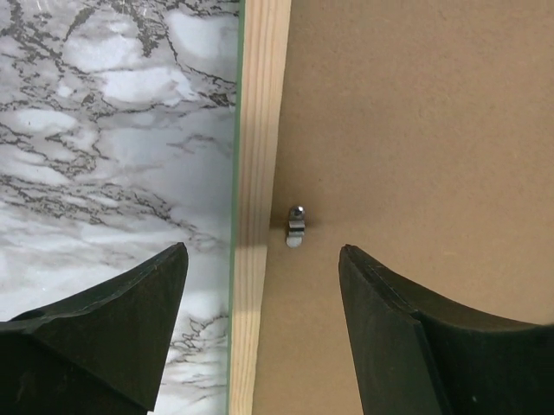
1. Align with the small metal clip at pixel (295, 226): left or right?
Right.
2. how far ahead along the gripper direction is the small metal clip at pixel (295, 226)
2.1 centimetres.
